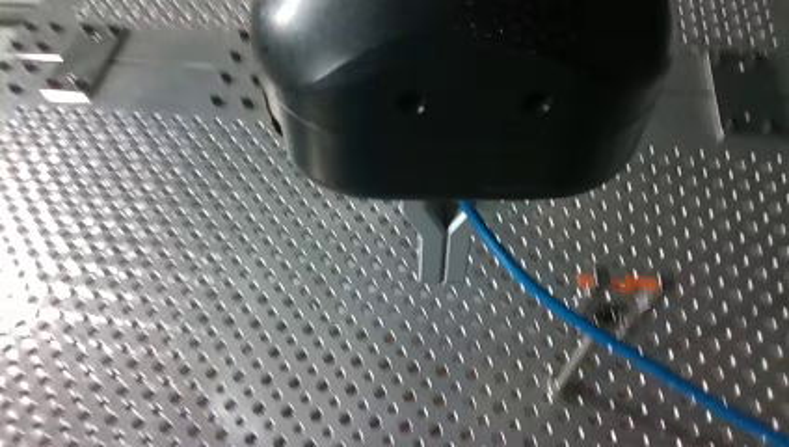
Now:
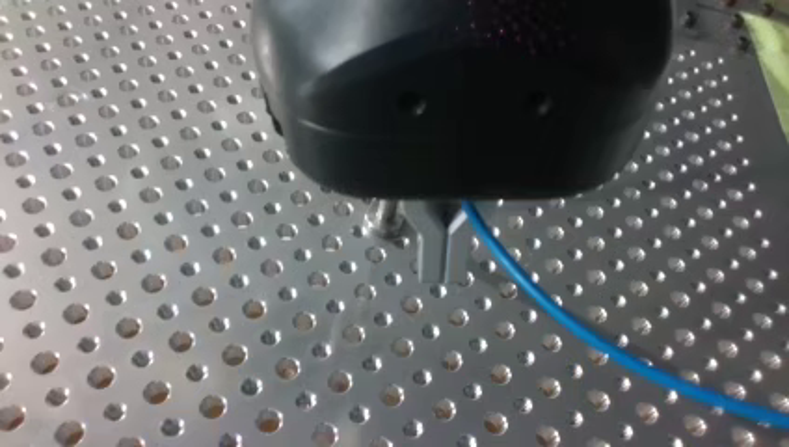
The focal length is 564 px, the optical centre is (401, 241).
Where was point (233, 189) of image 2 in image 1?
[458, 382]
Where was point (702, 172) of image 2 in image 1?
out of view
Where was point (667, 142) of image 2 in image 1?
[764, 265]
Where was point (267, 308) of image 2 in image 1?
out of view
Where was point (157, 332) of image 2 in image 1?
out of view
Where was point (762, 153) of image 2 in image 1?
out of view
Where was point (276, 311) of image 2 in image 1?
out of view
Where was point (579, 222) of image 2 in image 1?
[703, 360]
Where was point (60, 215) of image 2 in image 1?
[364, 425]
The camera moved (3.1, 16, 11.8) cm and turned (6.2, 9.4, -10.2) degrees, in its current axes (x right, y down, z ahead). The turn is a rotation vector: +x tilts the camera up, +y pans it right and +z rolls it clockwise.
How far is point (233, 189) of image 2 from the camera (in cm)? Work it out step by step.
Match in image 1: (458, 382)
Lens distortion: small
With the camera's turn undone = (458, 382) rotated by (-6.2, -9.4, 10.2) degrees = (334, 449)
Shift in y = 449 - 189 = 260 px
Pixels from centre = 449 - 241 = 208 px
Depth = (focal length * move down - pixels from centre * move ahead) / shift = (564 * 16 - 208 * 11.8) / 260 = (9024 - 2454.4) / 260 = 6569.6 / 260 = 25.3 cm
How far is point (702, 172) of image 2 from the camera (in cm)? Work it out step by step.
Match in image 1: out of view, so can't triangulate
Depth by eye ~ 31.5 cm
